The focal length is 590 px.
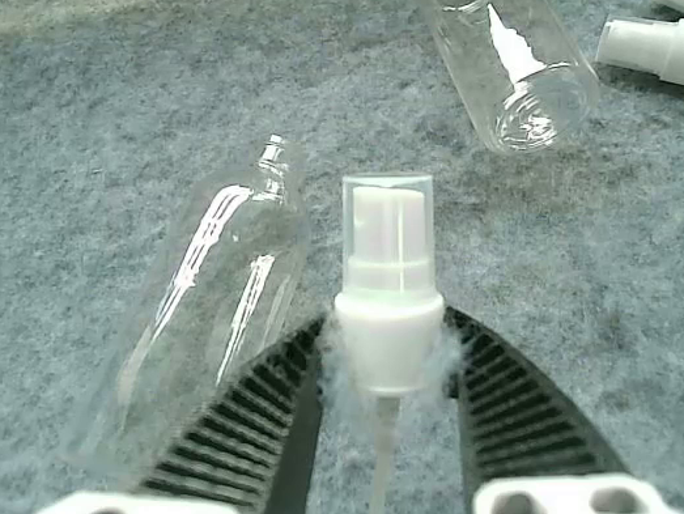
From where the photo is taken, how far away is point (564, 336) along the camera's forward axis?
17.9cm

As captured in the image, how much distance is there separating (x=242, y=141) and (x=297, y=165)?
0.084ft

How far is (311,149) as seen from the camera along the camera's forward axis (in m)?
0.22

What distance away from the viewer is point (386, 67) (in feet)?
0.79

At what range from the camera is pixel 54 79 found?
10.17 inches

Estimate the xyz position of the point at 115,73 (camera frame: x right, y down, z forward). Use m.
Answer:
(-0.096, -0.078, 0.256)

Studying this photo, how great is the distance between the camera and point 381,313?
0.10m

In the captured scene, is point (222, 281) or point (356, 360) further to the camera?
point (222, 281)

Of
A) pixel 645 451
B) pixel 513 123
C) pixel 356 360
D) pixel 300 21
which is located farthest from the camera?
pixel 300 21

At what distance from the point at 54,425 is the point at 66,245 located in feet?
0.21

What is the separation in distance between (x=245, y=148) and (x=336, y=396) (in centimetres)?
13.8

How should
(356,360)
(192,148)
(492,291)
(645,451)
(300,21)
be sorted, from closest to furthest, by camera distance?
1. (356,360)
2. (645,451)
3. (492,291)
4. (192,148)
5. (300,21)

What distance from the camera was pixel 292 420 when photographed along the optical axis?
9.8 centimetres

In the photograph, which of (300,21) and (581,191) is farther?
(300,21)

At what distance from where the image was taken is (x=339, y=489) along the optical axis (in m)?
0.17

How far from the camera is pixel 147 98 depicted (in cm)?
24.6

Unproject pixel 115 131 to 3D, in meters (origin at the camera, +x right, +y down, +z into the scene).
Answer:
(-0.090, -0.050, 0.240)

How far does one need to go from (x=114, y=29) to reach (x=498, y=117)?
177 millimetres

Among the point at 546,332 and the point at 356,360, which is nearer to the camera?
the point at 356,360

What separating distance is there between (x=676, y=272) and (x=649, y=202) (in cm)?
2.7

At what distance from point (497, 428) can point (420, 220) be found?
0.04m

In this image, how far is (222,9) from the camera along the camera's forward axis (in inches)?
10.53

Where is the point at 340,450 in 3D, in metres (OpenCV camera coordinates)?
(0.000, 0.056, 0.172)
